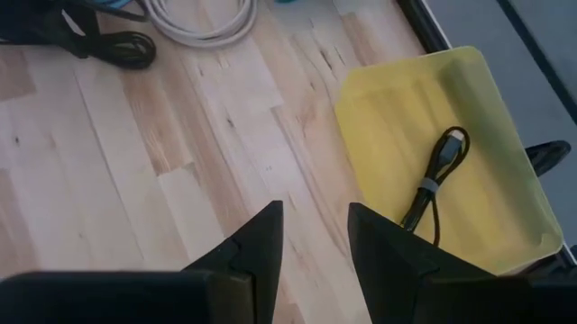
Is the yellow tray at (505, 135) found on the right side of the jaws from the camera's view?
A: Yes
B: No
A
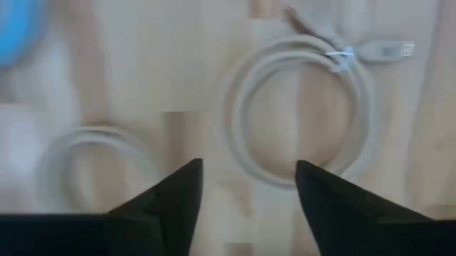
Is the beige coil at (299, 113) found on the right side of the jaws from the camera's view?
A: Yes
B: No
A
